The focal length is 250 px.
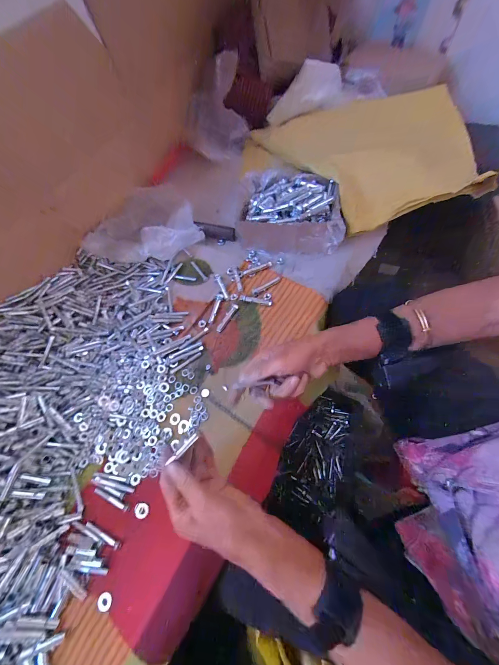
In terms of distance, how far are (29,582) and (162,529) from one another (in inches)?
6.59

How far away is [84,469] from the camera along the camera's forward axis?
36.3 centimetres

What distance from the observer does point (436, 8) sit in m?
0.560

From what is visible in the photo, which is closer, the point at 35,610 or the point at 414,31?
the point at 35,610

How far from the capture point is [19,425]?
361 mm

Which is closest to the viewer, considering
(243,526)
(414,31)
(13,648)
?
(243,526)

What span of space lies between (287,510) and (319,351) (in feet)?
1.428

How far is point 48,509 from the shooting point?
339mm

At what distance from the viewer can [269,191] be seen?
0.470 metres

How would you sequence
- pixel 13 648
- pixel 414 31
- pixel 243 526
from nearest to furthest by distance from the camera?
1. pixel 243 526
2. pixel 13 648
3. pixel 414 31

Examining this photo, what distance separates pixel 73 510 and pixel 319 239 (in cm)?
55.2

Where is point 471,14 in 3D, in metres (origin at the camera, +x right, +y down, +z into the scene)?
(0.465, -0.668, 0.531)

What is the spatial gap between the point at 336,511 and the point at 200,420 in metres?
0.399

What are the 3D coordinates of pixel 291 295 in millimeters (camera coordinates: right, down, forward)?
(74, -64, 441)

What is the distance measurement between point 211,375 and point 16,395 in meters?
0.297

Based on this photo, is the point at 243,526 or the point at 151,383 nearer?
the point at 243,526

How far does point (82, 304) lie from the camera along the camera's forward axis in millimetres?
467

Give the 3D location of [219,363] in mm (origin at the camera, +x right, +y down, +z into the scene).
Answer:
(-49, 51, 411)

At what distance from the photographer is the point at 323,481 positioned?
1.887 ft

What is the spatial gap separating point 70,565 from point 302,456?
45.4 centimetres

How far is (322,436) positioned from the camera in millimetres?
616

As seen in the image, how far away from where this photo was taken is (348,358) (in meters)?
0.327

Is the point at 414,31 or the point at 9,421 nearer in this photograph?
the point at 9,421
